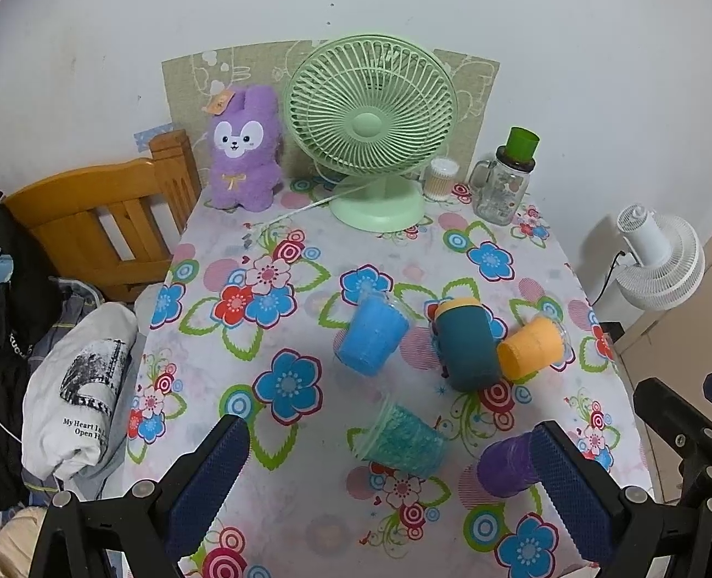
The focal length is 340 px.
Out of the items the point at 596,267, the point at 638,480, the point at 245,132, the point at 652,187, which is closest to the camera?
the point at 638,480

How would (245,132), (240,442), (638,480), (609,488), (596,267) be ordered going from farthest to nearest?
(596,267) → (245,132) → (638,480) → (240,442) → (609,488)

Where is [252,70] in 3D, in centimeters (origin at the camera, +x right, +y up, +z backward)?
(-18.6, 38.0, -47.5)

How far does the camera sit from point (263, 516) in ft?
0.942

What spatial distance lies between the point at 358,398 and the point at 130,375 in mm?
467

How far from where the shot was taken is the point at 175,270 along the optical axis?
19.44 inches

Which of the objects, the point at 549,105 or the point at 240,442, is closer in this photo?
the point at 240,442

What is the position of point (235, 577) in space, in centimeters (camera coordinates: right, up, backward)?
(-13.6, -29.3, -23.8)

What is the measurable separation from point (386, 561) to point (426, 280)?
1.260 ft

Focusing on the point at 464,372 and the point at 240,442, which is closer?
the point at 240,442

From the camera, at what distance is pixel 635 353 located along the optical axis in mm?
1124

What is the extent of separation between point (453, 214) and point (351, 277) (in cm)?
25.0

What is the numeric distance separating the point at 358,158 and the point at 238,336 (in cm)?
28.0

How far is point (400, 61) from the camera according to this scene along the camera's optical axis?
311mm

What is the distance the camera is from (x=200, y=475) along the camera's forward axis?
7.5cm

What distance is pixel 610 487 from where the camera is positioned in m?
0.057

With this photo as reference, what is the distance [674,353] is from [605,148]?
0.991 m

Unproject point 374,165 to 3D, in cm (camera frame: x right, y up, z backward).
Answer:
(2.2, 16.7, -43.3)

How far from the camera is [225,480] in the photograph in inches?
3.50

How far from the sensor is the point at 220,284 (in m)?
0.480

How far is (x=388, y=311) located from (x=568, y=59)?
599 mm

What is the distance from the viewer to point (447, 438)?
1.146ft
